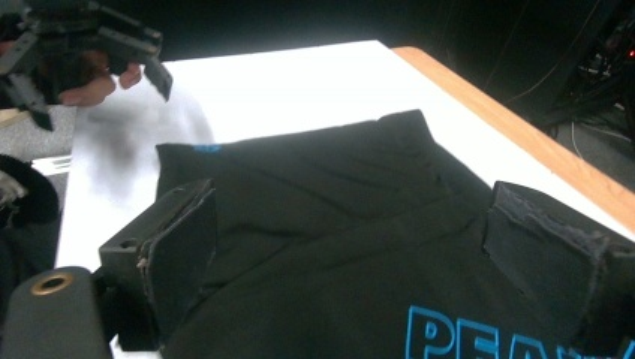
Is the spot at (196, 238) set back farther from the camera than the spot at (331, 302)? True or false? false
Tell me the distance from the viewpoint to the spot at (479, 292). approx. 10.0 inches
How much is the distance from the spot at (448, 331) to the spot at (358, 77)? approx. 15.5 inches
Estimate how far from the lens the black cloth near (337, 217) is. approx. 11.8 inches
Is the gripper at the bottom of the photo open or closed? It is open.
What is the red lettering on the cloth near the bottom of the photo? The lettering isn't red but blue, and the part in view starts with "PEA".
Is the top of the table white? Yes, it's white.
